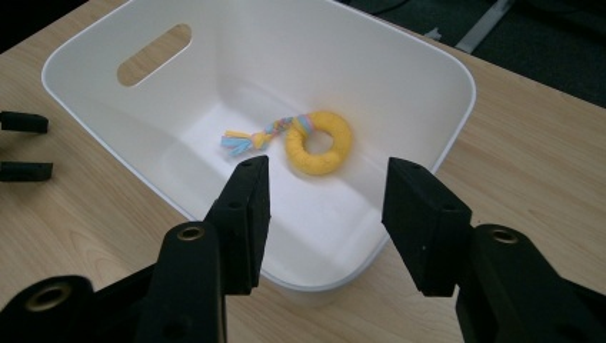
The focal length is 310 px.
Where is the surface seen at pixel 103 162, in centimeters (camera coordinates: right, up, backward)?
(-22.5, 1.0, -35.0)

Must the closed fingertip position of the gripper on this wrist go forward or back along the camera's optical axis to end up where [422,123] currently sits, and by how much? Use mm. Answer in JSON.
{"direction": "forward", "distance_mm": 139}

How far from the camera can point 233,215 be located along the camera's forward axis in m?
0.074

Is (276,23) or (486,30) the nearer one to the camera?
(276,23)

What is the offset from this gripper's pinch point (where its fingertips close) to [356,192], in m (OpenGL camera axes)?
(0.046, -0.015, -0.204)

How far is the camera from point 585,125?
349 mm

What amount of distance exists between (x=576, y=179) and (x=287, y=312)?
1.050 feet

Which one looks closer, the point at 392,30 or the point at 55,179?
the point at 392,30

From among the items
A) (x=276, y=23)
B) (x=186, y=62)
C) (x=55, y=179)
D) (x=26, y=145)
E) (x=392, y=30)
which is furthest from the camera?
(x=26, y=145)

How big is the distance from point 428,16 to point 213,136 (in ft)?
4.558

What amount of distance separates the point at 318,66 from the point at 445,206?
245 mm

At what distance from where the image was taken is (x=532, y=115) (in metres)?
0.358

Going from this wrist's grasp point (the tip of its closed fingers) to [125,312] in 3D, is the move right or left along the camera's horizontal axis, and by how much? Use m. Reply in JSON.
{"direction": "left", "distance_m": 0.044}

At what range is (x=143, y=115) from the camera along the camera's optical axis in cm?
30.5

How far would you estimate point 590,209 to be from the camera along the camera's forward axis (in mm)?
302

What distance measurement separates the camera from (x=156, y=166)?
1.068 ft

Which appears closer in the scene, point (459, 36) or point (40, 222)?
point (40, 222)

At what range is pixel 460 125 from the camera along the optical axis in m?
0.174

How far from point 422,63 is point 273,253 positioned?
20.4 centimetres

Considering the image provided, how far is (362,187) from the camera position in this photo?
31.6cm

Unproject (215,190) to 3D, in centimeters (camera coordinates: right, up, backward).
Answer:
(-9.0, -2.0, -32.1)

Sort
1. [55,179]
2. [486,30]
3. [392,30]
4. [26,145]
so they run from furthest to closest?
[486,30]
[26,145]
[55,179]
[392,30]

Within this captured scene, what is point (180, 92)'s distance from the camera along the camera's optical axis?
0.325m

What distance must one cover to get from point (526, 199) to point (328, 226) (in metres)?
0.202

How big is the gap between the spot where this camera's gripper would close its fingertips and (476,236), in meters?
0.053

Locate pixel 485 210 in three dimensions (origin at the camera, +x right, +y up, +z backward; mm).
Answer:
(180, -39, -305)

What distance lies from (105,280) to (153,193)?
0.303ft
